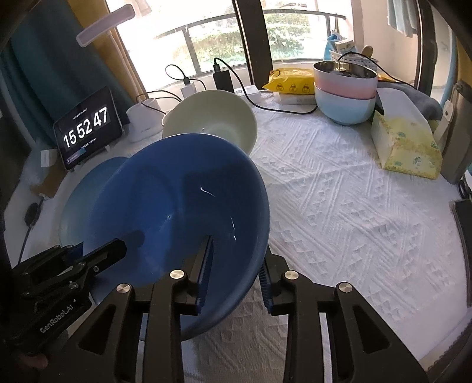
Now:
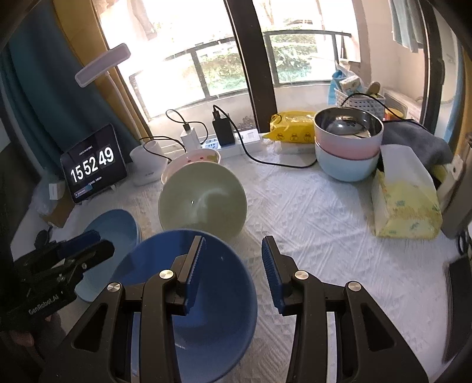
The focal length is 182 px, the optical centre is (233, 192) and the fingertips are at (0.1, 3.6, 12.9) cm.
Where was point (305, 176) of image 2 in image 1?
[306, 120]
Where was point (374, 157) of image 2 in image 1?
[372, 99]
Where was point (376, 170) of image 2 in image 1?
[374, 113]
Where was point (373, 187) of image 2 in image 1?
[372, 130]
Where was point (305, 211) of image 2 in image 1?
[310, 145]
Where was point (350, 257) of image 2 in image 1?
[361, 184]
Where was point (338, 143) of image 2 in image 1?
[338, 82]
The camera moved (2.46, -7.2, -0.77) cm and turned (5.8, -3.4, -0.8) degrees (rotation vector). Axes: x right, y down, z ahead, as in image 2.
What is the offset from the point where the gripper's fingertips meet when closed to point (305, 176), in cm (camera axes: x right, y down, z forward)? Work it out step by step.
Same point in image 1: (306, 120)
Lens distortion: too large to triangulate
Depth ≈ 31.1 cm
Right of the camera ≈ 13.0 cm
Down from the camera ≈ -3.0 cm
From the fingertips = (right, down, depth) - fingertips = (13.0, -3.0, 31.1) - (0.1, 3.6, 12.9) = (12.9, -6.6, 18.2) cm
Between the fingers? no
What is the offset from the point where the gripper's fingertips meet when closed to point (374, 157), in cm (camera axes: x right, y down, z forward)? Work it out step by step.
Same point in image 1: (372, 99)
Lens distortion: too large to triangulate
Depth ≈ 20.5 cm
Right of the camera ≈ 20.8 cm
Down from the camera ≈ -5.2 cm
From the fingertips = (right, down, depth) - fingertips = (20.8, -5.2, 20.5) - (0.1, 3.6, 12.9) = (20.7, -8.8, 7.6) cm
Between the fingers? no
